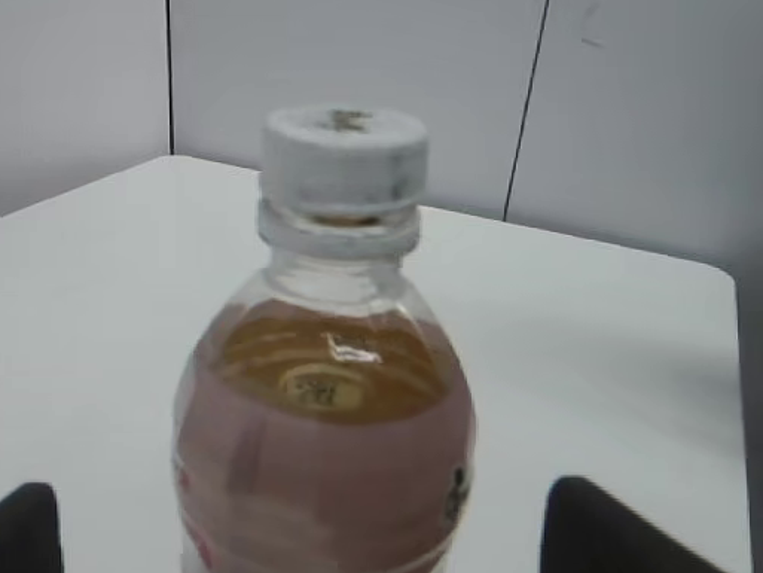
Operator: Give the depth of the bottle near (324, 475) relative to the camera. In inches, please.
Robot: 4.9 inches
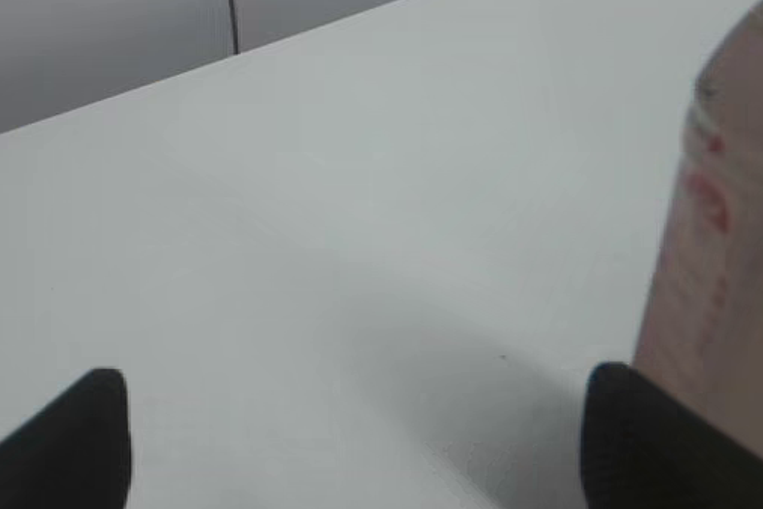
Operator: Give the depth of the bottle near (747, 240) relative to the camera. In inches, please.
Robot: 5.9 inches
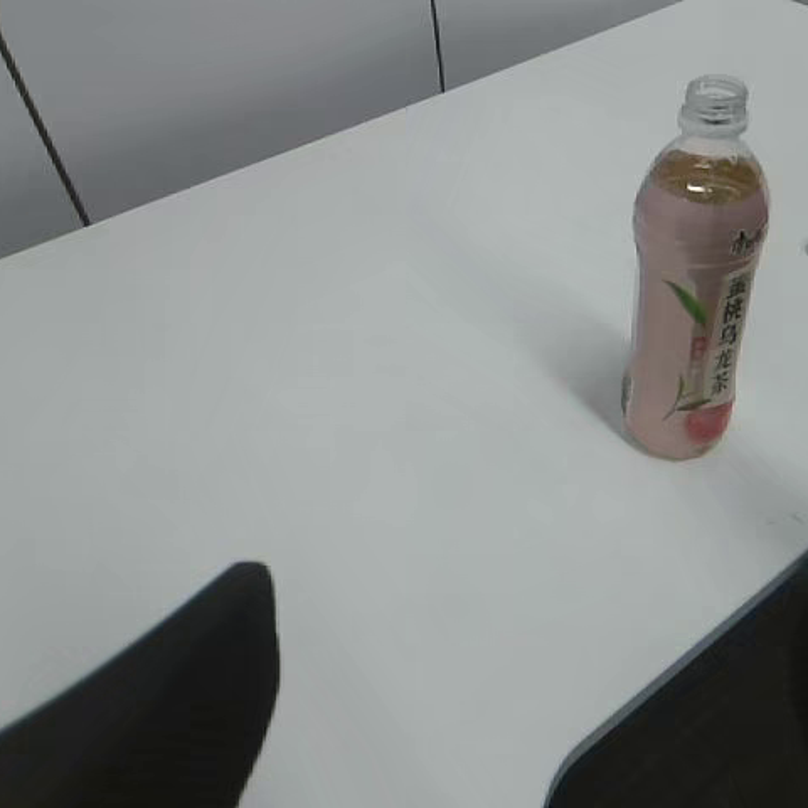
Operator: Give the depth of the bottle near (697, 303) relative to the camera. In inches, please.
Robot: 15.5 inches
